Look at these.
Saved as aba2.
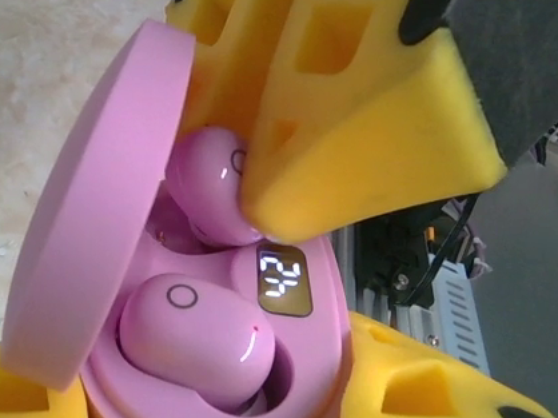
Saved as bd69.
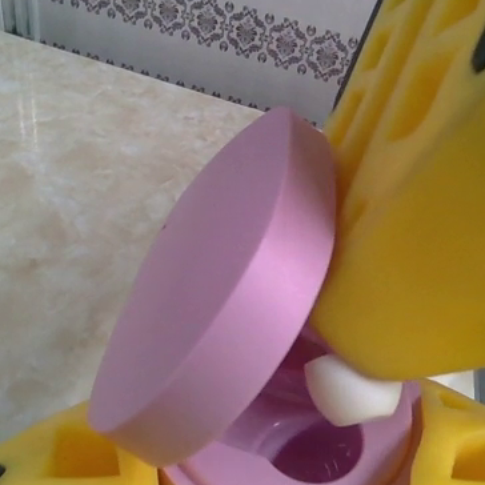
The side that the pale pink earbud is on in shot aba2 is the left.
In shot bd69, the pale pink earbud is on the right.
